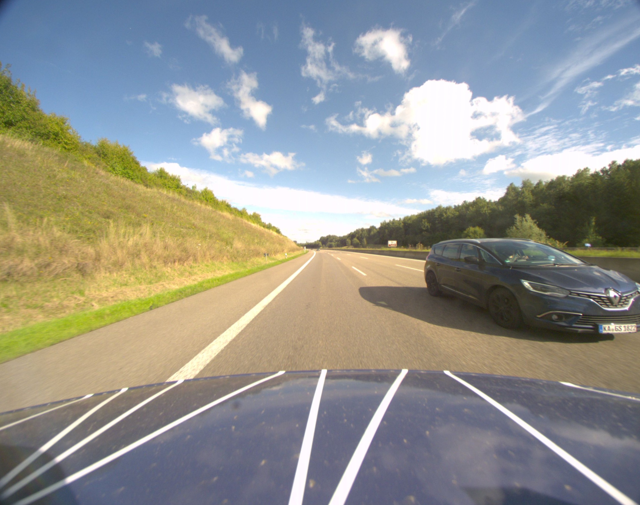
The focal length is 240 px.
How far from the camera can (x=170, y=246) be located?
45.4ft

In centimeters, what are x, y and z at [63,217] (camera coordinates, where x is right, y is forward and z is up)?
(-1210, 1149, 164)

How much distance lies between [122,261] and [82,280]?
2.03 metres

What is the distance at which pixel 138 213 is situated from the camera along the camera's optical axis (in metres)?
17.5

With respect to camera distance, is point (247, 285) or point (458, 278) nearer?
point (458, 278)

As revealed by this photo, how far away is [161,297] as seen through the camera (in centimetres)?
868

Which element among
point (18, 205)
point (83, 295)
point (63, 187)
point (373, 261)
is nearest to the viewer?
point (83, 295)

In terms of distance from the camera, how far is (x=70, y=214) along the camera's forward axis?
12162 millimetres

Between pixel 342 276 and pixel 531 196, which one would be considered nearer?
pixel 342 276

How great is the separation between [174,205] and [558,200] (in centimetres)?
8068

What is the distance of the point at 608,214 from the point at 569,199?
8.55 meters

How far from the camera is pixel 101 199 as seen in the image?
49.8 ft

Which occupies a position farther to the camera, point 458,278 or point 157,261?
point 157,261

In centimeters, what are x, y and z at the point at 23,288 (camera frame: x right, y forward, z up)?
(-835, 689, -102)

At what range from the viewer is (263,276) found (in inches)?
584

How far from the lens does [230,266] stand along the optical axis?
20.6 meters

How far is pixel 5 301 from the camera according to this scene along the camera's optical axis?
247 inches

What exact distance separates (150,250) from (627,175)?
8666 centimetres

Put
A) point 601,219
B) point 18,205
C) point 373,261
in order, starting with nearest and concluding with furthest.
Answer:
1. point 18,205
2. point 373,261
3. point 601,219

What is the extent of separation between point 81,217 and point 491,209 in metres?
84.6

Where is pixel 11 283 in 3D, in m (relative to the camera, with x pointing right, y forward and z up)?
(-8.49, 6.74, -0.86)

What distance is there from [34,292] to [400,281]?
11.9 metres

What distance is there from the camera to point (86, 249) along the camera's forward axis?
940cm
